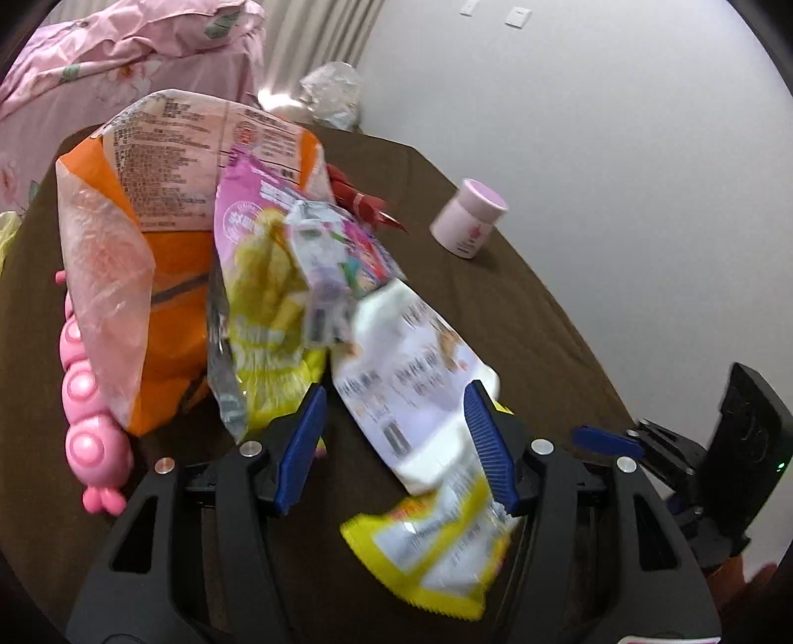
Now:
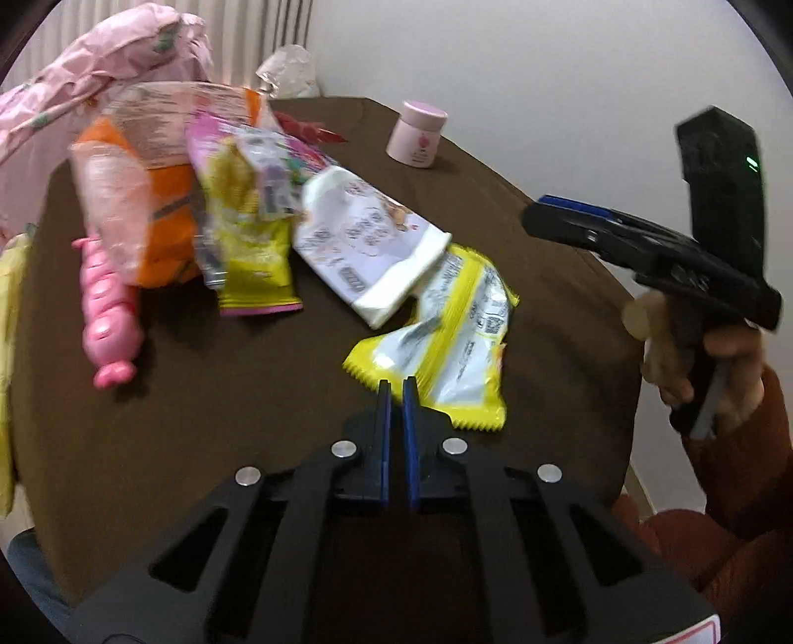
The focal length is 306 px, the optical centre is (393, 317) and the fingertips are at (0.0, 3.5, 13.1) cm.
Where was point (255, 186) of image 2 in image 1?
[297, 295]
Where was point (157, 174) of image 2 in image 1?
[165, 241]
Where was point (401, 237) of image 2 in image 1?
[450, 382]
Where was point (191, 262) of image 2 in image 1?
[201, 381]
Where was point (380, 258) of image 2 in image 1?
[427, 413]
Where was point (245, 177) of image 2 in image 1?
[282, 276]
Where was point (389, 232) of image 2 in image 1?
[441, 379]
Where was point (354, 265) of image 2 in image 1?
[399, 421]
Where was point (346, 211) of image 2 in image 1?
[399, 345]
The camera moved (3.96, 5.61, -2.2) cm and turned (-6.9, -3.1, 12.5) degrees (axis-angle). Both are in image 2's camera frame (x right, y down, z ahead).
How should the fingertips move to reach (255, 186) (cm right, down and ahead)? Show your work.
Same point in image 1: (297, 295)
Lens distortion: too large to triangulate
Depth ≈ 13.7 cm
Right of the camera ≈ -7.2 cm
Down from the camera ≈ -6.8 cm
From the fingertips = (right, down, depth) - fingertips = (-7.2, -6.8, 13.7) - (0.0, 3.5, 13.1) = (-7.2, -10.3, 0.6) cm
Would closing now pinch that exact spot? no
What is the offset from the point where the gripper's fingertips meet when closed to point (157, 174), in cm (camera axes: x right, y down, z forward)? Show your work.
Same point in image 1: (165, 241)
Lens distortion: too large to triangulate
Depth ≈ 11.2 cm
Right of the camera ≈ -12.5 cm
Down from the camera ≈ -7.6 cm
From the fingertips = (right, down, depth) - fingertips = (-12.5, -7.6, 11.2) - (0.0, 3.5, 13.1) = (-12.5, -11.1, -1.9) cm
Would closing now pinch that exact spot? no
